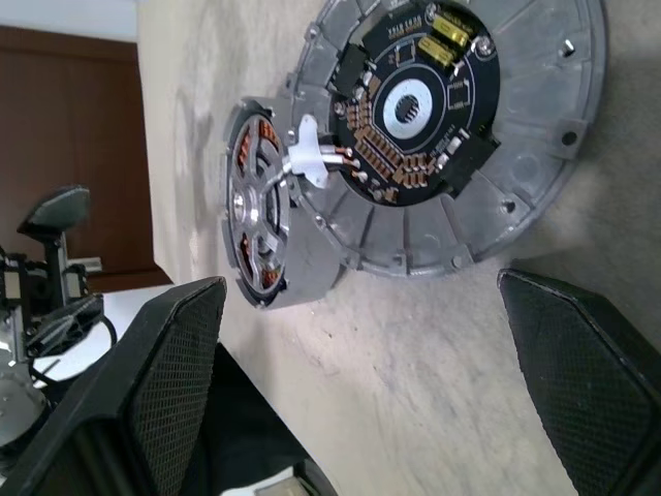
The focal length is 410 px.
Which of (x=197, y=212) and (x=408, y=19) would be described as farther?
(x=197, y=212)

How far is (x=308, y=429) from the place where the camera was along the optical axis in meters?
0.23

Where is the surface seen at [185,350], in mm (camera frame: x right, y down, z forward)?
(-25, 18, 73)

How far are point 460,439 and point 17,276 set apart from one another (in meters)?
0.29

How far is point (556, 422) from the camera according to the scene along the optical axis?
7.6 cm

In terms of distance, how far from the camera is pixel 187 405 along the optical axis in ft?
0.24

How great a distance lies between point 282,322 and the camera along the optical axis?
24.2 centimetres

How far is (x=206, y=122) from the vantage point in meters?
0.33

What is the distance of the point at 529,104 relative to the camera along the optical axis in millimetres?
84

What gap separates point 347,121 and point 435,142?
1.39 inches

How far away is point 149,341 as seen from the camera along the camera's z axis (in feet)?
0.21

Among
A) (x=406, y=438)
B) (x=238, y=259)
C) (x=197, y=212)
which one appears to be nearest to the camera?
(x=406, y=438)

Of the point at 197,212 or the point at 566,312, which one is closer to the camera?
the point at 566,312

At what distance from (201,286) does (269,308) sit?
86 millimetres

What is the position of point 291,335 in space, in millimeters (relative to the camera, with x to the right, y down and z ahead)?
(-19, 49, 233)

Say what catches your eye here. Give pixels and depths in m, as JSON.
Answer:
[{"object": "white connector", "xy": [308, 159], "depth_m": 0.130}]

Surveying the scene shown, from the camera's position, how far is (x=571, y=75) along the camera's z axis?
78 mm

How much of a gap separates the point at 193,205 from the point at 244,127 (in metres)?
0.24
